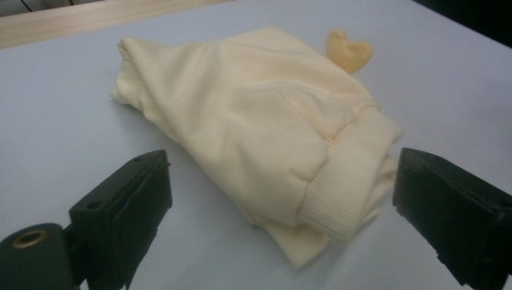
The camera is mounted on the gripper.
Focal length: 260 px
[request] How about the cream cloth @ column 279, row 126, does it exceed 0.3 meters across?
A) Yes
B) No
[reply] B
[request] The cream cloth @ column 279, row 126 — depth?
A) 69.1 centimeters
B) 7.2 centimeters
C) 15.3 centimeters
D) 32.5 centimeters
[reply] C
